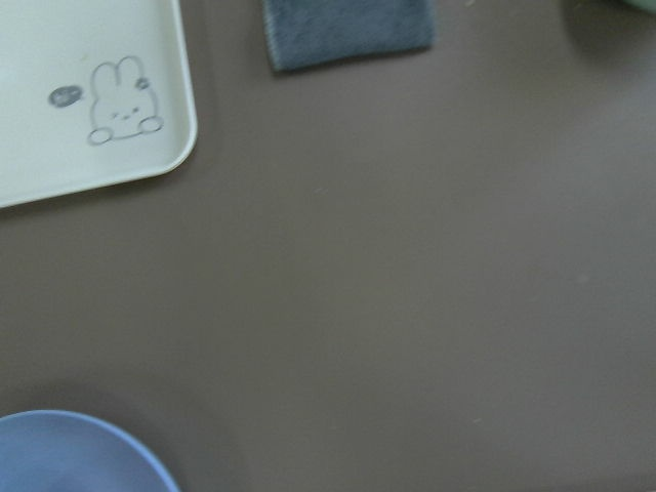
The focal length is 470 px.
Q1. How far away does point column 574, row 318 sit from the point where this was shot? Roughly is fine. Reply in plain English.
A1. The camera sees point column 574, row 318 at a depth of 34 cm.

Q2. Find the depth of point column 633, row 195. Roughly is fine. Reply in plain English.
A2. Point column 633, row 195 is at a depth of 34 cm.

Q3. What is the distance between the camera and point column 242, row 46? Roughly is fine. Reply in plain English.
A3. By my estimate, point column 242, row 46 is 37 cm from the camera.

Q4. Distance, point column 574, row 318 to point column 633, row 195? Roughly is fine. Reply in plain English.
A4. The distance of point column 574, row 318 from point column 633, row 195 is about 10 cm.

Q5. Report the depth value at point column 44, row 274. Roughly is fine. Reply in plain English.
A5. The distance between the lens and point column 44, row 274 is 37 cm.

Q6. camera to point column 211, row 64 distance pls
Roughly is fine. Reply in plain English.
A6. Measured from the camera, point column 211, row 64 is 37 cm away.

